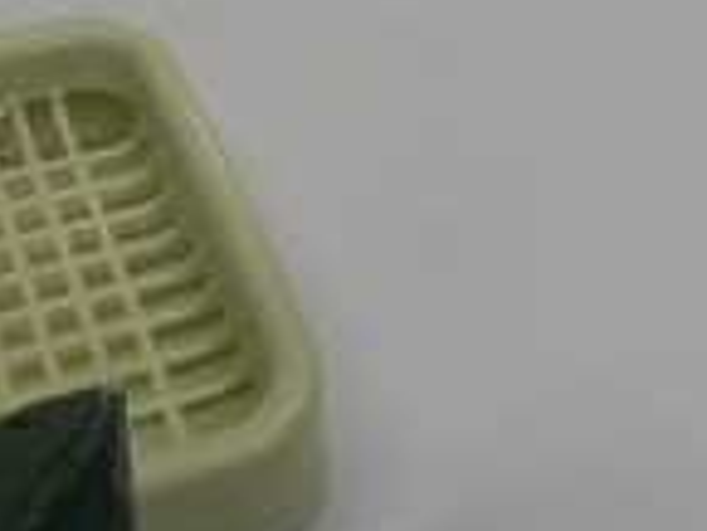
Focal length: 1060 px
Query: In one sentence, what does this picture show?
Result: It shows a close view of part of a pale green slotted dish, which looks like a soap dish, on a plain grey surface, with a dark gripper tip in the lower left corner.
Query: what is distance of the pale green soap dish at (21,294) to the camera
(Unit: cm) Roughly is fine. Return JSON.
Result: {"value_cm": 21}
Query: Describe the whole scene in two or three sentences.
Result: A pale green plastic dish with a raised rim and a grid-like slotted bottom sits on a plain light grey surface, partly cut off by the left edge. A dark, pointed shape, likely part of the gripper, pokes in at the lower left corner. The right side of the view is empty.
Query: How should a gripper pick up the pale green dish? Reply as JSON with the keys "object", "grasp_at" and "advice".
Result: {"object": "pale green dish", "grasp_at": "the raised outer rim", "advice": "Pinch the rim with gentle, steady force, keep the dish level while lifting, and avoid catching the fingertips in the grid."}
